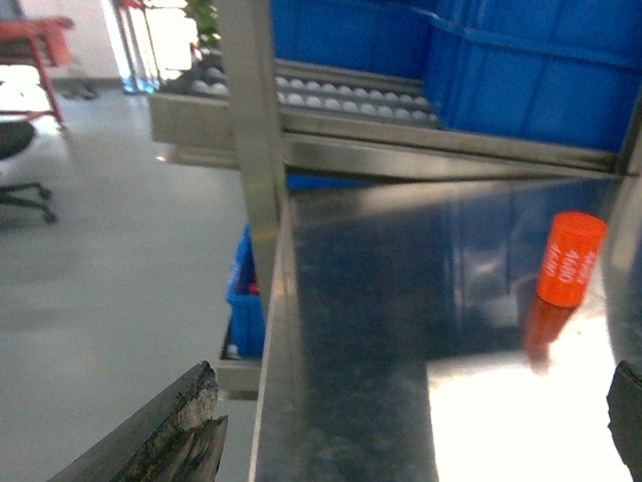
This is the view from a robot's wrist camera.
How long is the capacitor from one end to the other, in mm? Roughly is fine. ~94mm
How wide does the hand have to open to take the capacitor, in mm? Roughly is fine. ~45mm
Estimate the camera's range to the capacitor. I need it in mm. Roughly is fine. ~432mm
